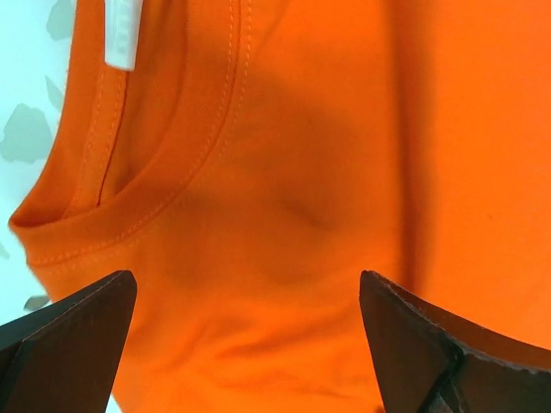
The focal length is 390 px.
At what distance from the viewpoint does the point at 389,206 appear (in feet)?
0.551

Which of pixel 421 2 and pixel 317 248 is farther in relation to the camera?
pixel 317 248

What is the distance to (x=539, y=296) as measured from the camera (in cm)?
18.9

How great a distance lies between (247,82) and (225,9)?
0.026 m

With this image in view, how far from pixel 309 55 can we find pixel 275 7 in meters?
0.020

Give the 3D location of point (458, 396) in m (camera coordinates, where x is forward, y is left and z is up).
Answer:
(0.075, -0.036, -0.037)

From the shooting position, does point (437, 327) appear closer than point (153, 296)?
Yes

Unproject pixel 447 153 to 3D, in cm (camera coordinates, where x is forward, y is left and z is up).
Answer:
(15.9, -7.0, 2.2)

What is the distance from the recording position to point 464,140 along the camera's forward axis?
0.157m

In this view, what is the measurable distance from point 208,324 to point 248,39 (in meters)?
0.132

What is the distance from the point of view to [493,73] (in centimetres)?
14.8

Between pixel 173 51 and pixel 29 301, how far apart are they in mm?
143

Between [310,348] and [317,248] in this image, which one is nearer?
[317,248]

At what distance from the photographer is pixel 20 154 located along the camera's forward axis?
0.523ft

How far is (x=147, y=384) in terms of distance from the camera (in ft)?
0.669

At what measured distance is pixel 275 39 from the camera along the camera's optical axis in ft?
0.466

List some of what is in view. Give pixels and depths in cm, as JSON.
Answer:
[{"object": "orange t-shirt", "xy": [360, 153], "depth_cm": 15.8}, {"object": "white label", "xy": [124, 19], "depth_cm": 12.8}, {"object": "stitched collar", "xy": [127, 217], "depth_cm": 16.3}]

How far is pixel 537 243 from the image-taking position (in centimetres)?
17.7
